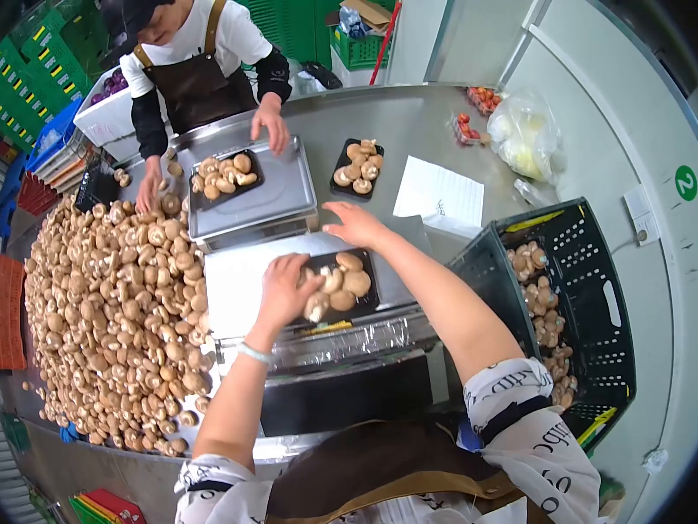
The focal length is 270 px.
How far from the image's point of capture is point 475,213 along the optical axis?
0.700 meters

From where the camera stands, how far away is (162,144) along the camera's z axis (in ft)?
1.928

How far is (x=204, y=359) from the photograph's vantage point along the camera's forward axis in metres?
0.564

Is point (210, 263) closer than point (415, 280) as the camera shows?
No

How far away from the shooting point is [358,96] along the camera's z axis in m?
0.794

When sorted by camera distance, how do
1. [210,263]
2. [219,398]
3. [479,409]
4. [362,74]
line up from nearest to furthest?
1. [479,409]
2. [219,398]
3. [210,263]
4. [362,74]

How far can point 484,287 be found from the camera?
506mm

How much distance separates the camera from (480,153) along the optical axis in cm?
77.3

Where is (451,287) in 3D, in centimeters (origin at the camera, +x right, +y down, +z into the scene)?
(14.4, 3.5, 35.7)

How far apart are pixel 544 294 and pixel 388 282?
442 mm

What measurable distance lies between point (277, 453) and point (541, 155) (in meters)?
1.018

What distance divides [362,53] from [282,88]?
2.087 feet

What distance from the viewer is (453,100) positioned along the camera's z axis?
0.799 metres

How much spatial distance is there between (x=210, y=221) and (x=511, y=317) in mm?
666

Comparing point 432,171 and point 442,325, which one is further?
point 432,171

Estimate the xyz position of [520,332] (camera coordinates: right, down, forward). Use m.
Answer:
(0.310, 0.126, 0.401)

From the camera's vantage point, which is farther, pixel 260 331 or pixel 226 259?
pixel 226 259

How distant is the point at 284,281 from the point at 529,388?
0.380m

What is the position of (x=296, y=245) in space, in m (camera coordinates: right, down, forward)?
(-0.102, -0.031, 0.515)

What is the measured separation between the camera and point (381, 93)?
79.1 centimetres

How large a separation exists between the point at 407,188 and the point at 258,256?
1.477 ft

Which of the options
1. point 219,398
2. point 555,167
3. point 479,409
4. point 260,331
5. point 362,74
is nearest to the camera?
point 479,409

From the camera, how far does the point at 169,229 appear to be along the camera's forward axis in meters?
0.571
